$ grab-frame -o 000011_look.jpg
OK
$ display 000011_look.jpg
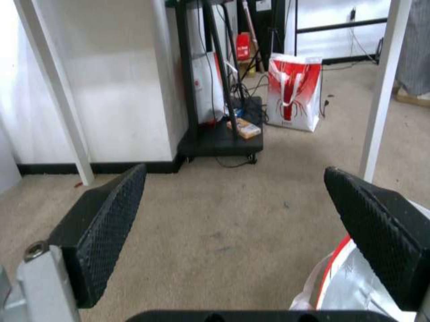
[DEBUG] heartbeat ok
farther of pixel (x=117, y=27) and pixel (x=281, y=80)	pixel (x=281, y=80)
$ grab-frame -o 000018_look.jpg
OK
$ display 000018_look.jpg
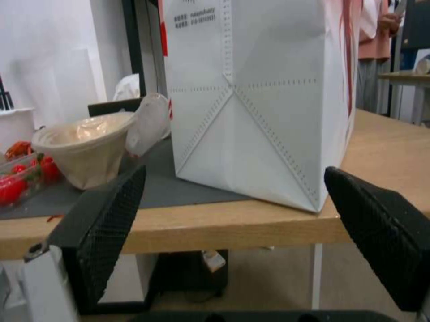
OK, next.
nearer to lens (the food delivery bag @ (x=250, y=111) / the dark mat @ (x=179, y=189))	the food delivery bag
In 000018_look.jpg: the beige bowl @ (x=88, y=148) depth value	0.263 meters
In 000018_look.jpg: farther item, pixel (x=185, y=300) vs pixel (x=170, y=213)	pixel (x=185, y=300)
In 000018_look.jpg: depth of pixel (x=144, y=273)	1.087 meters
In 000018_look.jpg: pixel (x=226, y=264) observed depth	1.175 meters
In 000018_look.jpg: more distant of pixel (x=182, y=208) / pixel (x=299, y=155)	pixel (x=182, y=208)
